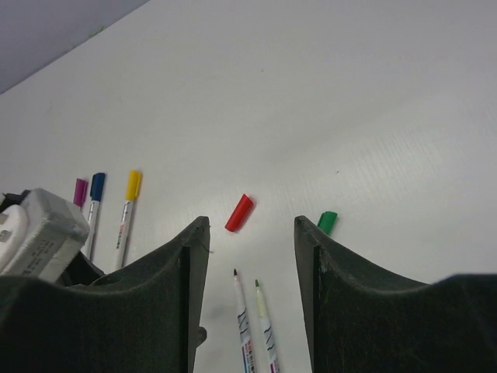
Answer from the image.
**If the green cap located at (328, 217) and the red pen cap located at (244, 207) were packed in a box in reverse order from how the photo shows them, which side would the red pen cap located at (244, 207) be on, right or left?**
Right

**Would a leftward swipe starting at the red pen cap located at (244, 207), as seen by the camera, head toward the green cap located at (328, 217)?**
No

